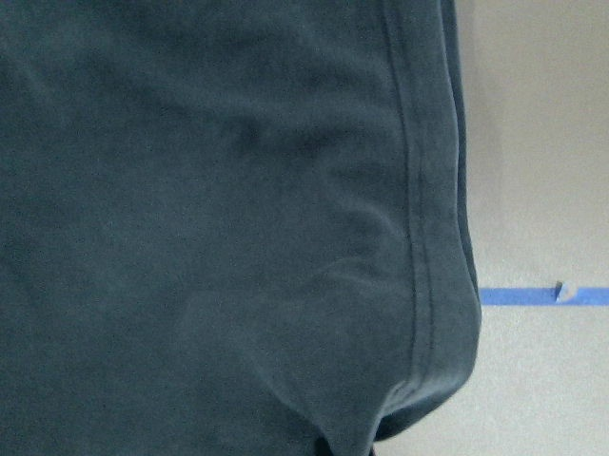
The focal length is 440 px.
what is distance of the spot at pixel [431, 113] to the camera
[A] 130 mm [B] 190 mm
[B]
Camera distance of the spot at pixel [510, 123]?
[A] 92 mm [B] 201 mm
[B]
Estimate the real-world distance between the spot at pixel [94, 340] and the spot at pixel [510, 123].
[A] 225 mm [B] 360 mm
[A]
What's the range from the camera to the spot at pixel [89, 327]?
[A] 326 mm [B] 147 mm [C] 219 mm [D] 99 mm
[C]
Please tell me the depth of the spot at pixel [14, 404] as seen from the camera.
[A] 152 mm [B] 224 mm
[B]
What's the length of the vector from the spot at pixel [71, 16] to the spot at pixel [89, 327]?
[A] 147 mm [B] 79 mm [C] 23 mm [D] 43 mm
[A]
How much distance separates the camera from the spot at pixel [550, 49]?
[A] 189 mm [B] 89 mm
[A]
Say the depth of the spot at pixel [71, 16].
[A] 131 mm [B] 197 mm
[B]
